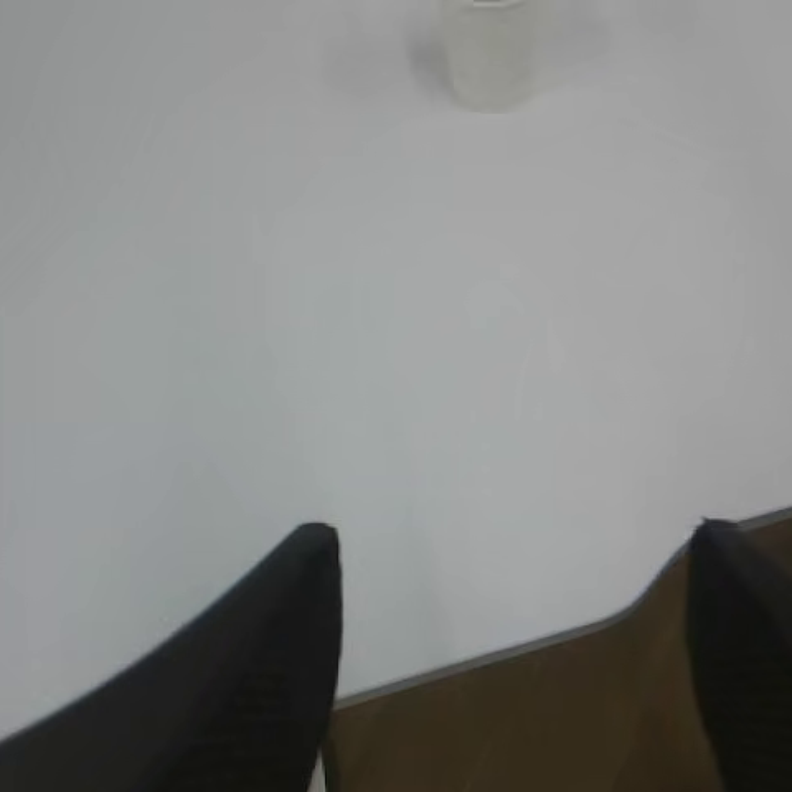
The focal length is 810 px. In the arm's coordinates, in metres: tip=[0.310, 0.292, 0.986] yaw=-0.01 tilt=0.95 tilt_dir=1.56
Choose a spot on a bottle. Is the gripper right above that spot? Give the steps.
Bottle: pixel (487, 33)
Spot straight below the gripper: (504, 782)
Offset right in the picture ≈ -0.014 m
Offset up in the picture ≈ 0.370 m
Picture right, in the arm's axes = (cos(yaw), sin(yaw)) = (cos(-0.01), sin(-0.01)) = (1.000, -0.010)
Picture up, in the arm's axes = (-sin(yaw), cos(yaw)) = (0.010, 1.000)
Move = offset right * picture right + offset up * picture up = -0.014 * (1.000, -0.010) + 0.370 * (0.010, 1.000) = (-0.010, 0.370) m
New position = tip + move = (0.310, 0.292) + (-0.010, 0.370) = (0.300, 0.662) m
Length of the move = sqrt((-0.010)^2 + 0.370^2) = 0.370 m
Lined up (within 0.02 m)? 0.370 >= 0.02, so no
